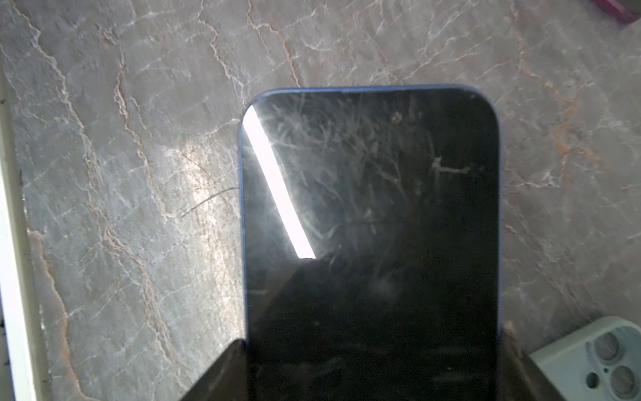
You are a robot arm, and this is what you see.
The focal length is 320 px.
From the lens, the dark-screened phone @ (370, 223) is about 8.7 centimetres away.
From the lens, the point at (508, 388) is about 7.9 centimetres away.
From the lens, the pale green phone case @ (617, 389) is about 15.4 centimetres away.
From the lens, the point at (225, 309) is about 17.9 centimetres away.
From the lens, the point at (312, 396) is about 9.7 centimetres away.
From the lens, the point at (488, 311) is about 8.4 centimetres away.
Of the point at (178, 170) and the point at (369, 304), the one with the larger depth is the point at (178, 170).
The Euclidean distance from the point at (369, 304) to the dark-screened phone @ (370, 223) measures 2.1 centimetres.
